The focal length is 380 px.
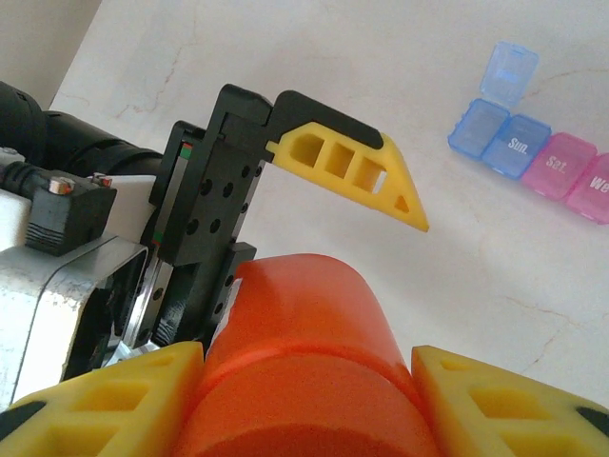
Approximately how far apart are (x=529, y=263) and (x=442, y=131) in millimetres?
117

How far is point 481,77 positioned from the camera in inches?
11.26

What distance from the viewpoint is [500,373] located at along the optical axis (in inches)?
2.96

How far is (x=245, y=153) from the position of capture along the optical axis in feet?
0.50

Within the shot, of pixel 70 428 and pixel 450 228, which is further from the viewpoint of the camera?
pixel 450 228

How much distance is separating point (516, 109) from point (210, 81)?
0.30 meters

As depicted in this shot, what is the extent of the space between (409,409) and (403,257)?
0.787 ft

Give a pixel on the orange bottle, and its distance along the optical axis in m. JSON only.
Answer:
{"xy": [304, 352], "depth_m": 0.072}

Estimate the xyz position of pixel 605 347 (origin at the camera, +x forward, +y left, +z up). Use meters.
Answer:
(0.236, -0.193, -0.076)

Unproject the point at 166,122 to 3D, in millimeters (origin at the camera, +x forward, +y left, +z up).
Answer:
(436, 159, 124)

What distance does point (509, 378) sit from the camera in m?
0.07

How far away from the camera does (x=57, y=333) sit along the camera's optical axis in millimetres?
84

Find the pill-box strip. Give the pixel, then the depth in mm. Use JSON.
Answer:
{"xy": [533, 152], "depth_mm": 245}

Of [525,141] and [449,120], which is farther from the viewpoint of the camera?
[449,120]

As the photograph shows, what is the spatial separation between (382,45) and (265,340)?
319 millimetres

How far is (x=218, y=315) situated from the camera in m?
0.19

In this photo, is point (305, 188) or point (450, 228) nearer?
point (450, 228)

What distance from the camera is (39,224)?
0.285 feet

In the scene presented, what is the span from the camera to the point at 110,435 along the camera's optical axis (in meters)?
0.06
